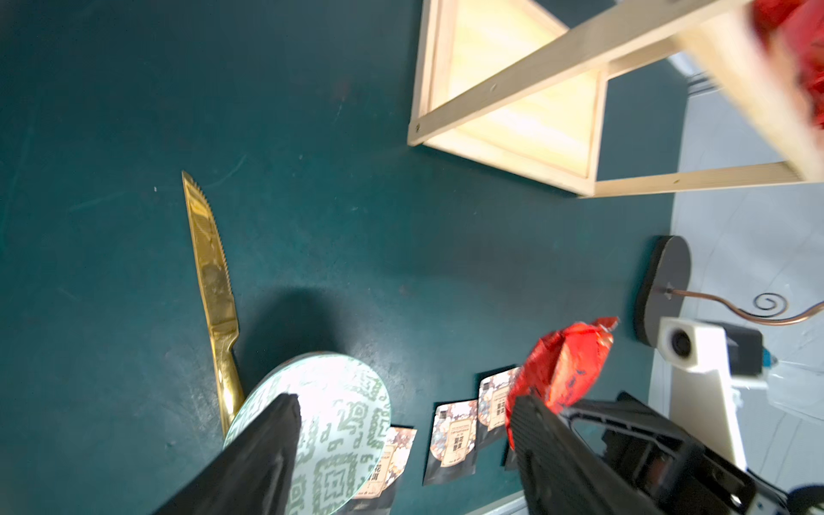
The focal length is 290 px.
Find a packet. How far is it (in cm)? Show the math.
Pixel: (566, 365)
Endpoints: (535, 345), (577, 400)
Size in pixels = sqrt((577 - 535)**2 + (400 - 345)**2) = 69 px
Actual size ~ 4.1 cm
Distance = focal length * actual size / size in pixels = 290 * 4.1 / 69 = 17.2 cm
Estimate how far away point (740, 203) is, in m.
0.553
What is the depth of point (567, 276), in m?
0.438
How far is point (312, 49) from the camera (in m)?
0.240
